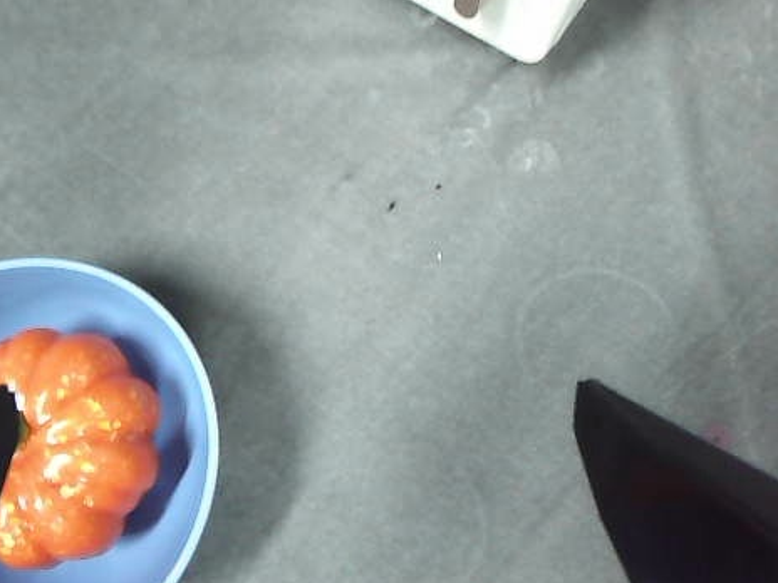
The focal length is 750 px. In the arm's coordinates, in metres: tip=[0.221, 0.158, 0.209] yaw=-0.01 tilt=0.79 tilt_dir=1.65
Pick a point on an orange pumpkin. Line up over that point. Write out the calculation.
Orange pumpkin: at (86, 458)
Going straight down, the gripper lands at: (332, 495)
Offset right in the image ≈ -0.078 m
Offset up in the image ≈ 0.007 m
Image right, in the arm's axes = (cos(yaw), sin(yaw)) = (cos(-0.01), sin(-0.01)) = (1.000, -0.010)
Image up, in the arm's axes = (-sin(yaw), cos(yaw)) = (0.010, 1.000)
Move = offset right × image right + offset up × image up = -0.078 × (1.000, -0.010) + 0.007 × (0.010, 1.000) = (-0.078, 0.008) m
Target = tip + move = (0.221, 0.158) + (-0.078, 0.008) = (0.143, 0.166) m
Distance to move = √((-0.078)² + 0.008²) = 0.078 m
Already lined up (within 0.02 m)? 0.078 ≥ 0.02, so no
